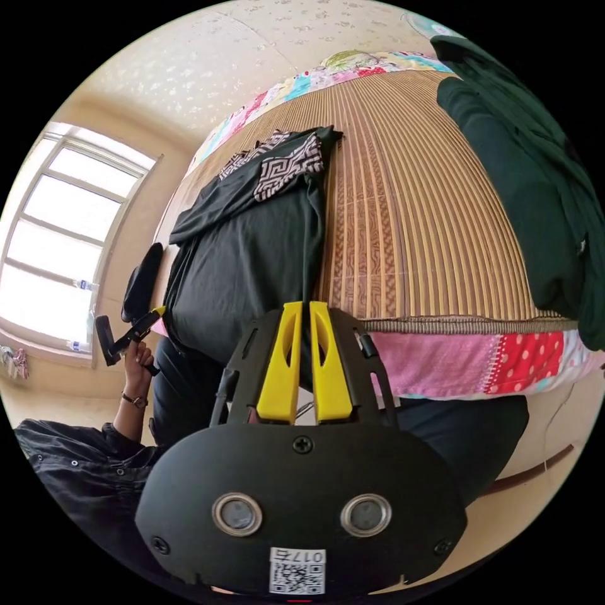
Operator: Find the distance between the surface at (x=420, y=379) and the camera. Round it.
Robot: Depth: 14 cm.
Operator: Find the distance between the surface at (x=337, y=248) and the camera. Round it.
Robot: Depth: 19 cm.
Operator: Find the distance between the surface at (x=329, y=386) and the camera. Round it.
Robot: Depth: 7 cm.
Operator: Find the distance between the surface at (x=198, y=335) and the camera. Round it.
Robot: Depth: 30 cm.
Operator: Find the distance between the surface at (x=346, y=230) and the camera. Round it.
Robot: Depth: 19 cm.
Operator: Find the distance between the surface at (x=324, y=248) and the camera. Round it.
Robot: Depth: 20 cm.
